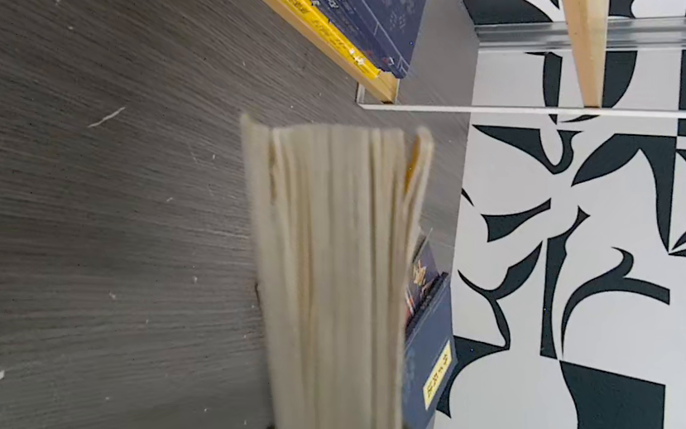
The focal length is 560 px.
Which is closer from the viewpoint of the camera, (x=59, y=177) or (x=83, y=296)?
(x=59, y=177)

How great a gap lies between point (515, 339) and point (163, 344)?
0.67m

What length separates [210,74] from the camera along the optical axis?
0.34 metres

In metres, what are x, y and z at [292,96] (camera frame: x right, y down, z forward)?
(-0.038, -0.087, 0.421)

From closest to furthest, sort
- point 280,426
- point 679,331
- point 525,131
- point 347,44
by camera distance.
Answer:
1. point 280,426
2. point 347,44
3. point 679,331
4. point 525,131

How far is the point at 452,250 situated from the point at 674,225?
31.0 centimetres

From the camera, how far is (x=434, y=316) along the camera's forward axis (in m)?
0.71

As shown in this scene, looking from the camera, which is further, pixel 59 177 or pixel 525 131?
pixel 525 131

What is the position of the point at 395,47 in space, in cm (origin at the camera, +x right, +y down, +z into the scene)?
(3.9, -11.6, 39.6)

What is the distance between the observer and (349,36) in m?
0.37

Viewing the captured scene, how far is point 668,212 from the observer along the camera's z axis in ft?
2.67

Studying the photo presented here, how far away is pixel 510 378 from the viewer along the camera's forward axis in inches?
34.63

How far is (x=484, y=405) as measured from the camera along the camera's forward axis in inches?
35.09

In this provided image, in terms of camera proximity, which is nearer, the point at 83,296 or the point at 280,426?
the point at 280,426

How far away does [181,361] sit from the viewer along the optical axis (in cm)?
34.7

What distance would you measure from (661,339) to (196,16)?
0.76m

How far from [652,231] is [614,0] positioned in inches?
12.66

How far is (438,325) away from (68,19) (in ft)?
1.91

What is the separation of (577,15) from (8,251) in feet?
0.95

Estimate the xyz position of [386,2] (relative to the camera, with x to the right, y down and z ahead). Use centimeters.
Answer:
(3.1, -13.9, 37.3)

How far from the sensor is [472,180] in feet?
3.09

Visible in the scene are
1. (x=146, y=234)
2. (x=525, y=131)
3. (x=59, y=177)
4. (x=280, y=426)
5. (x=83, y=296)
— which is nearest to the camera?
(x=280, y=426)

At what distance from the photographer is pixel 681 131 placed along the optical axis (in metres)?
0.81
